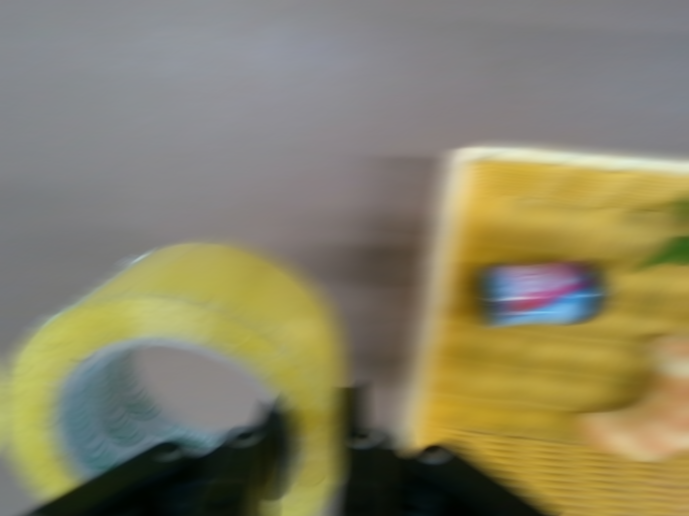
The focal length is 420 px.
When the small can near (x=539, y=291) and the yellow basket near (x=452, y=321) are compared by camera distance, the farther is the yellow basket.
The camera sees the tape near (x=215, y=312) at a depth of 10.9 centimeters.
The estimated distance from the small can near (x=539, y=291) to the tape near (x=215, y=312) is 25.3 centimeters.
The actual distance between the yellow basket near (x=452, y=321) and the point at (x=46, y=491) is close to 28.6 centimeters.
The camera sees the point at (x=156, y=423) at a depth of 17.0 centimeters.
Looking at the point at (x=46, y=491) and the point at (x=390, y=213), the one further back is the point at (x=390, y=213).
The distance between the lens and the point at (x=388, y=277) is 34.4 centimeters.
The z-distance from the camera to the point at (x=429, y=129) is 31.3 centimeters.
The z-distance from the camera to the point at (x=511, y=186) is 30.1 centimeters.
